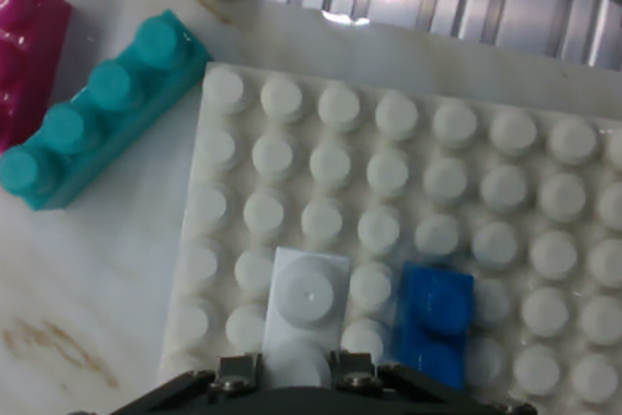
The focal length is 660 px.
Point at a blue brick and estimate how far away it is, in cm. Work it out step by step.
Pixel: (434, 318)
Edge pixels: (396, 320), (468, 331)
Span in pixels = sqrt((468 - 396)**2 + (331 - 320)**2) = 73 px
Actual span ~ 3.7 cm
Distance = focal length * actual span / span in pixels = 660 * 3.7 / 73 = 33.5 cm
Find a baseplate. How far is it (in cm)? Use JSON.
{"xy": [597, 230], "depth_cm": 36.7}
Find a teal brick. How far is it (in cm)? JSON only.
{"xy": [105, 108], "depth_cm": 34.7}
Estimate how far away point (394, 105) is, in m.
0.359
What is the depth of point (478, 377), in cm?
36.2
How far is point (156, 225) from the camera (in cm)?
39.8
